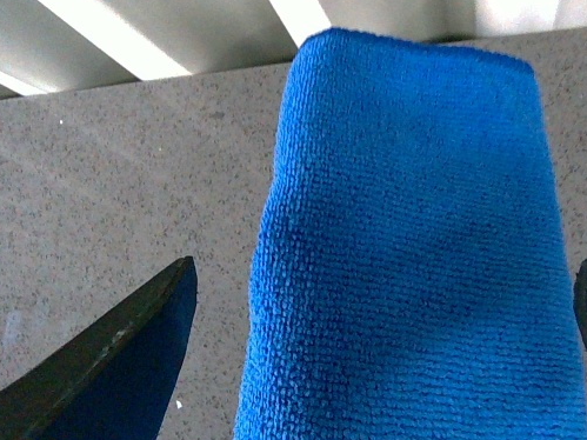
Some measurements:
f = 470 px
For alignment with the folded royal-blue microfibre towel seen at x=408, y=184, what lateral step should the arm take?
1.5 cm to the right.
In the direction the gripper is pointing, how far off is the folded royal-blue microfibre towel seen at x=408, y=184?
5.6 cm.
